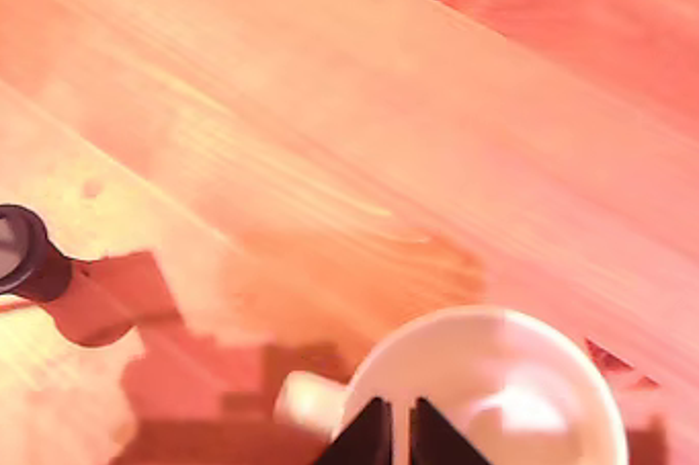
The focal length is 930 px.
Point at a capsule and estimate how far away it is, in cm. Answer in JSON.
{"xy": [13, 255], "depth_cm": 35.5}
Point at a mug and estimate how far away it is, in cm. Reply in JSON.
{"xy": [505, 435], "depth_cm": 28.8}
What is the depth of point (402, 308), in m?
0.36
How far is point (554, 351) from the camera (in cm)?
26.6
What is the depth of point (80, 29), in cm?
44.0
